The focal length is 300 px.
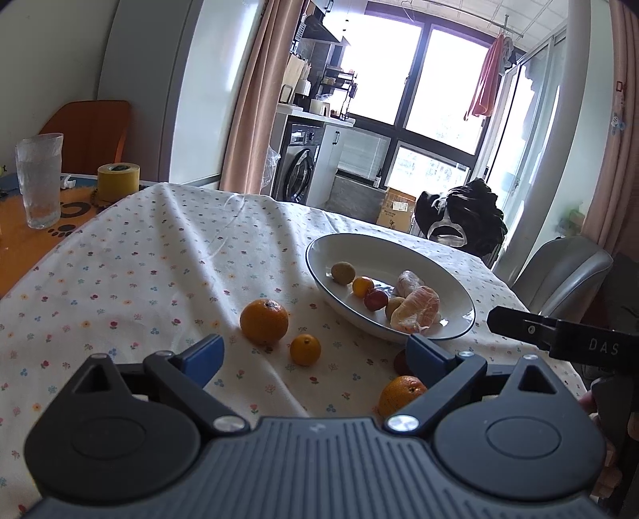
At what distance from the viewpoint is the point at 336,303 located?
261mm

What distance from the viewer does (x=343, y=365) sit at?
240 millimetres

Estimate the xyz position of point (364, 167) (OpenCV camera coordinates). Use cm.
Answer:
(48.8, -98.8, 284.7)

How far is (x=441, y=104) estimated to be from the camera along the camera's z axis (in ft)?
7.53

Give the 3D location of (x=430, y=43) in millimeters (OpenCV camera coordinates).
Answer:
(1086, -2111, 2069)

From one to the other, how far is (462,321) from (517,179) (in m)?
1.53

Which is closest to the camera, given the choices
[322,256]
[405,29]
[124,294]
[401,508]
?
[401,508]

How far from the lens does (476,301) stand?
40.4 cm

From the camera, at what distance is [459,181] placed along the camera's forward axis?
2.55 meters

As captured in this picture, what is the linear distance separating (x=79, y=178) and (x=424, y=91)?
2.80 metres

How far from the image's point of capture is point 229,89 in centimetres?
98.4

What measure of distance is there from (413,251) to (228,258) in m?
0.25

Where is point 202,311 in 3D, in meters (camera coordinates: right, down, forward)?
(-0.101, 0.040, 0.248)

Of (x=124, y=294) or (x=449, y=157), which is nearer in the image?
(x=124, y=294)

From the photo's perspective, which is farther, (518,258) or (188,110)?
(518,258)

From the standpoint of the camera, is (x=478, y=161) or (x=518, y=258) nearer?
(x=518, y=258)

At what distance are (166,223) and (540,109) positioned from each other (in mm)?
1813

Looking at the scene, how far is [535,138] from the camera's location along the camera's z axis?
46.01 inches

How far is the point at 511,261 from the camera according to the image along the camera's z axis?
1191mm

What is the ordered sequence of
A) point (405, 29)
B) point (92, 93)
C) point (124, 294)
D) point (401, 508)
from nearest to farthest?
point (401, 508) < point (124, 294) < point (92, 93) < point (405, 29)

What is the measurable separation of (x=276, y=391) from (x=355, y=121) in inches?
115.54

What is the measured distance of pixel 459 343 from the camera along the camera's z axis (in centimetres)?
30.6

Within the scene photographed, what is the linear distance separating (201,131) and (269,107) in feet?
1.24
